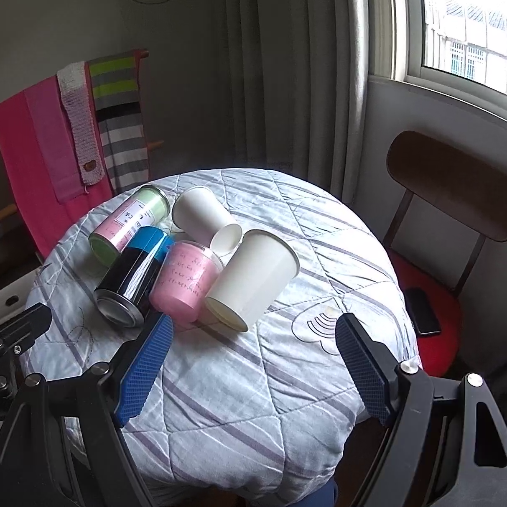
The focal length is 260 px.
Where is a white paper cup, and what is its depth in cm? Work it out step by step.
Pixel: (263, 264)
Endpoints: (226, 265), (277, 297)
Size in pixels = √((277 − 226)² + (297 − 265)²) = 60 px
True size ≈ 5.8 cm
Distance from the camera = focal length × true size ÷ size in pixels = 260 × 5.8 ÷ 60 = 25.1 cm
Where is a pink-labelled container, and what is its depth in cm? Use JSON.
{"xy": [191, 268], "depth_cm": 25.6}
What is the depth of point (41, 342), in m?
0.231
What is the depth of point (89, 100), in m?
0.783
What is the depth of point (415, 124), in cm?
60.9
